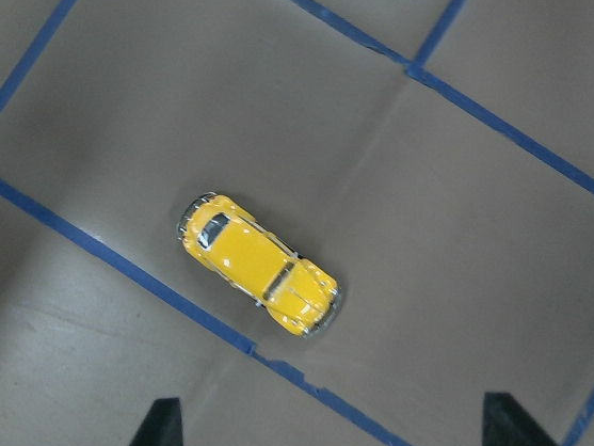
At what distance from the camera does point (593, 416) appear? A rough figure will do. 36 centimeters
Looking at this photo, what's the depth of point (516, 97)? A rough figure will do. 37 centimeters
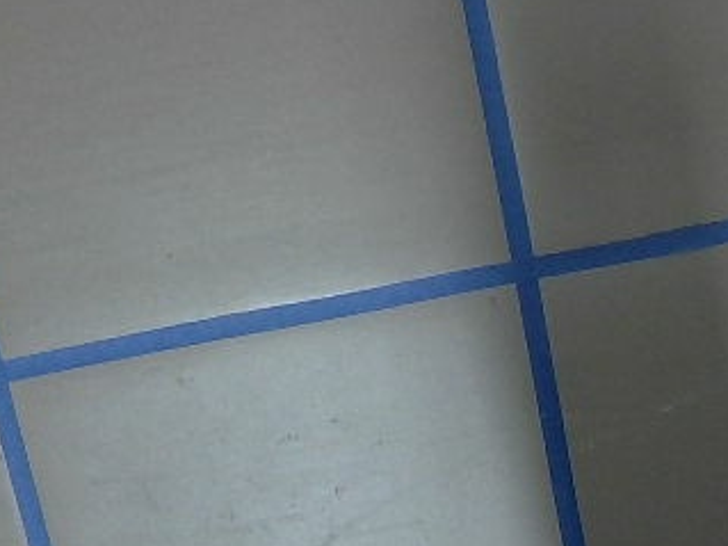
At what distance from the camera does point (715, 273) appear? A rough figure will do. 45 centimeters
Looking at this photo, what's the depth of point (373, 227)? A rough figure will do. 46 centimeters
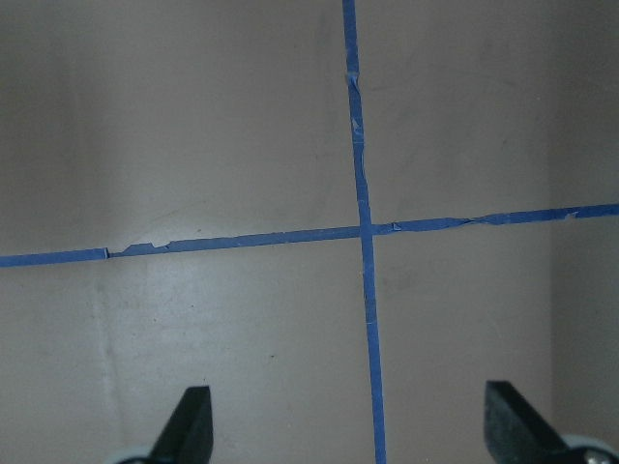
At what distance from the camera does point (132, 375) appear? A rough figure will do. 42 centimeters
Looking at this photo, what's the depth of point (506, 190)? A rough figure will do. 39 centimeters
